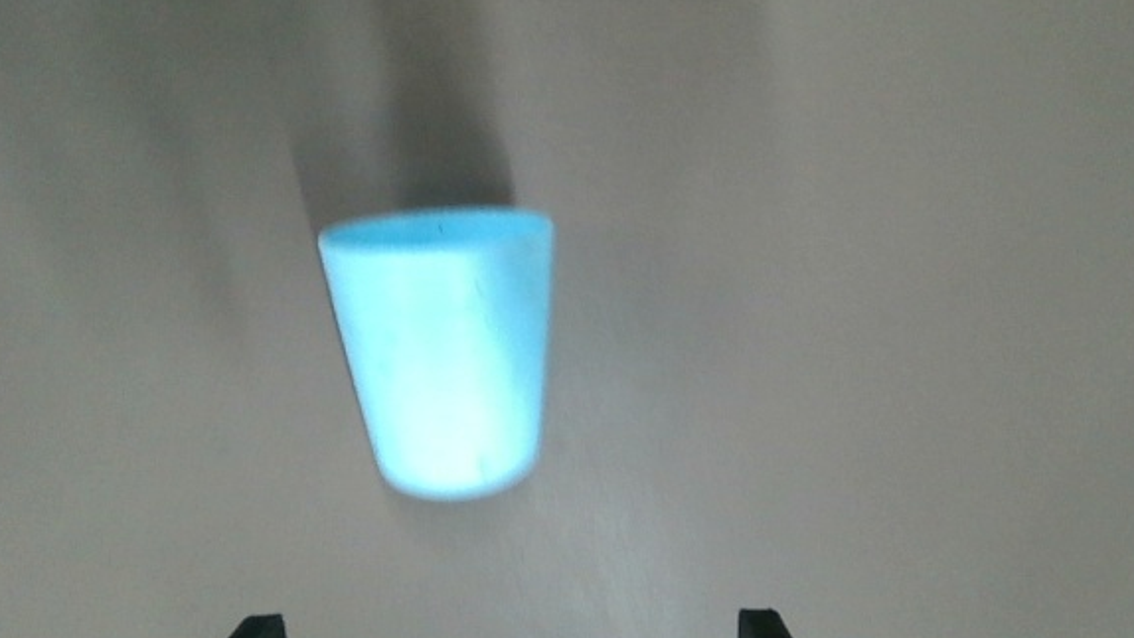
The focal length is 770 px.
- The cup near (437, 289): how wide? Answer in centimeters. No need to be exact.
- 6 cm
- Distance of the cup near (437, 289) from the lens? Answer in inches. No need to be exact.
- 9 in
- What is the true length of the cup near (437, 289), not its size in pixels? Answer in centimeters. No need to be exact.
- 10 cm
